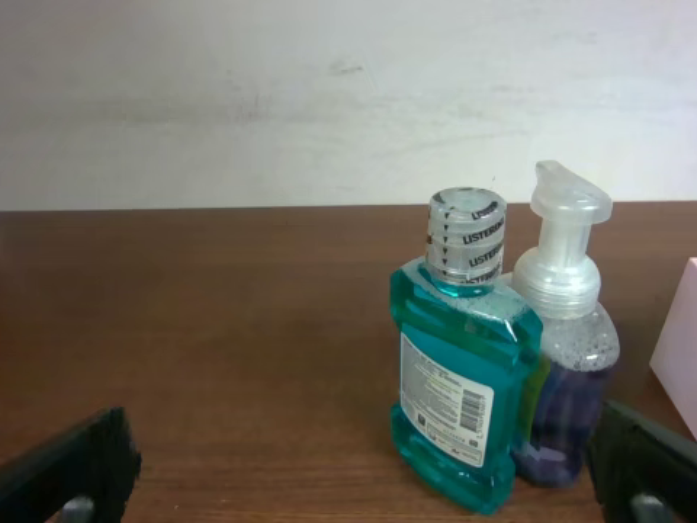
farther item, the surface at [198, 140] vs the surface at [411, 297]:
surface at [198, 140]
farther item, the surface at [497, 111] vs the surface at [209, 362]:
surface at [497, 111]
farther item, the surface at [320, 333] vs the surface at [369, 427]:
surface at [320, 333]
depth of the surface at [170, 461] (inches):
12
